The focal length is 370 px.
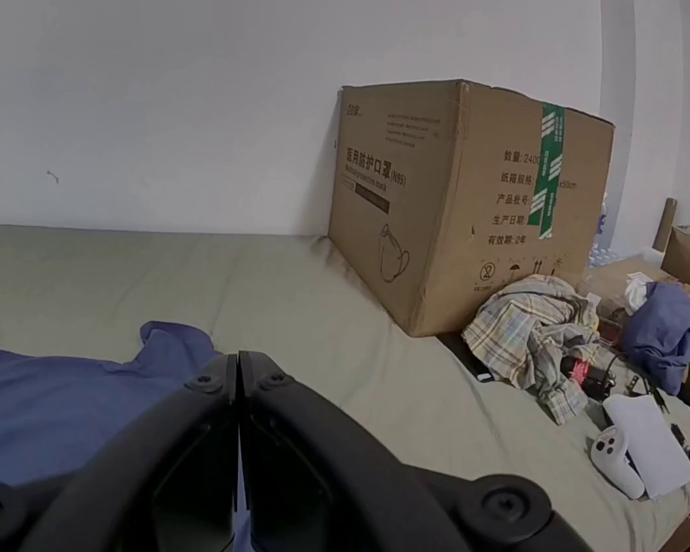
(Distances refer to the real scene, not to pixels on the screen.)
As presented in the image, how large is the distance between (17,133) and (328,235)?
3.616 ft

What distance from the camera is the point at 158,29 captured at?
80.3 centimetres

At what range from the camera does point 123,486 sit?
51 millimetres

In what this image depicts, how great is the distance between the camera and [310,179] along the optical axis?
46.31 inches

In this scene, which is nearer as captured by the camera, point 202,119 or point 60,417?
point 60,417

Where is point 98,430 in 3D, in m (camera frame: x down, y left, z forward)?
(0.219, 0.295, 0.387)

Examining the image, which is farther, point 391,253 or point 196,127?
point 196,127

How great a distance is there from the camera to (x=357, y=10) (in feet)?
3.197

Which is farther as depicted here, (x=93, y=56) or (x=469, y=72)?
(x=469, y=72)

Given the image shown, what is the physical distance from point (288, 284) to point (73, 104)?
2.753 ft

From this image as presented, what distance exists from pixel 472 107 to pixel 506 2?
3.251ft

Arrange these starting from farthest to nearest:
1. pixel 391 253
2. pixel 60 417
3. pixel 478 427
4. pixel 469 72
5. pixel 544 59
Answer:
pixel 544 59
pixel 469 72
pixel 391 253
pixel 478 427
pixel 60 417

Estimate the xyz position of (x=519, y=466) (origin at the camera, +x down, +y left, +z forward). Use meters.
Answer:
(0.279, -0.263, 0.475)

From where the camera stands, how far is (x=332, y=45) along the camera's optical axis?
39.48 inches

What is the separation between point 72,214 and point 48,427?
34.19 inches

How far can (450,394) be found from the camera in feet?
2.004

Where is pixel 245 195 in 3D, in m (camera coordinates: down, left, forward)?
(-0.252, 0.312, 1.123)

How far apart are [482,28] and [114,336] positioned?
58.32 inches

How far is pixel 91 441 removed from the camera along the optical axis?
1.203 feet

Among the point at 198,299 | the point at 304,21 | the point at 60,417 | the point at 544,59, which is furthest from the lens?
the point at 544,59

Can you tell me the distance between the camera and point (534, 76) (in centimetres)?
128.7

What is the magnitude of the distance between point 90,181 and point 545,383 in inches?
50.07

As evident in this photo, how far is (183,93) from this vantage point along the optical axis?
36.12 inches
